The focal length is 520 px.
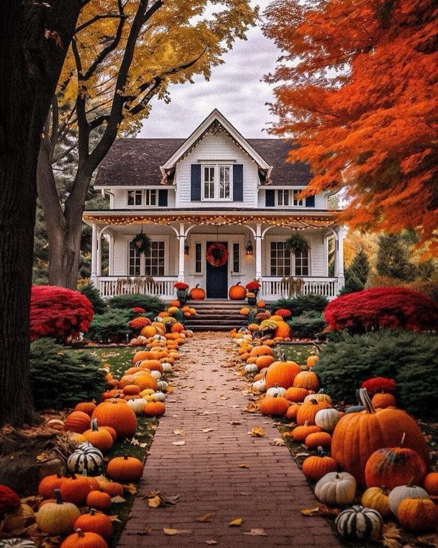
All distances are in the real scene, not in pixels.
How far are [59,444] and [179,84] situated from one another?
38.6ft

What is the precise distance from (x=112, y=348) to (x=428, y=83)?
352 inches

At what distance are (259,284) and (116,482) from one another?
15.6 metres

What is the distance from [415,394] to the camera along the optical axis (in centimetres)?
590

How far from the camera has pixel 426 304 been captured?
8.73 m

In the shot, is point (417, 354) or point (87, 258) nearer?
point (417, 354)

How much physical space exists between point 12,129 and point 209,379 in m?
5.70

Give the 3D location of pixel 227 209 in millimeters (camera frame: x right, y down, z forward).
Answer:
(332, -2579, 21016)

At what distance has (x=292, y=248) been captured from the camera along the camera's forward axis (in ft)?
67.9

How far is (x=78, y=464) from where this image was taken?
4215 millimetres

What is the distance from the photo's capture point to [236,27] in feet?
43.3

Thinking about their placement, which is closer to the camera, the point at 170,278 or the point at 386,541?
the point at 386,541

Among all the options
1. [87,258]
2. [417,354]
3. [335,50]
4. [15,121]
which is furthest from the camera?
[87,258]

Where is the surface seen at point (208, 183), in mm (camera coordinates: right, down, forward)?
(-469, -3852, 22453)

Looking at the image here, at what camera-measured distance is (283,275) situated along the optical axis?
22.4 meters

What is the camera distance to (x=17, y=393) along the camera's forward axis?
465 cm

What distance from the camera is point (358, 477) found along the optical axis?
13.8 ft

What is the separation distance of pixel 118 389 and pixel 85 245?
24.9 metres

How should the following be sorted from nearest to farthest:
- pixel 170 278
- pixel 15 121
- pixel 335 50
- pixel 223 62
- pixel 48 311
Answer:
1. pixel 15 121
2. pixel 335 50
3. pixel 48 311
4. pixel 223 62
5. pixel 170 278

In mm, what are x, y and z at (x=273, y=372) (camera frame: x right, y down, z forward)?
(792, 1425, 7586)

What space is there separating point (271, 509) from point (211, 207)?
19.0 meters

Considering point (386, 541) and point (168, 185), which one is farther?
point (168, 185)

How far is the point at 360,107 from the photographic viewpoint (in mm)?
7746
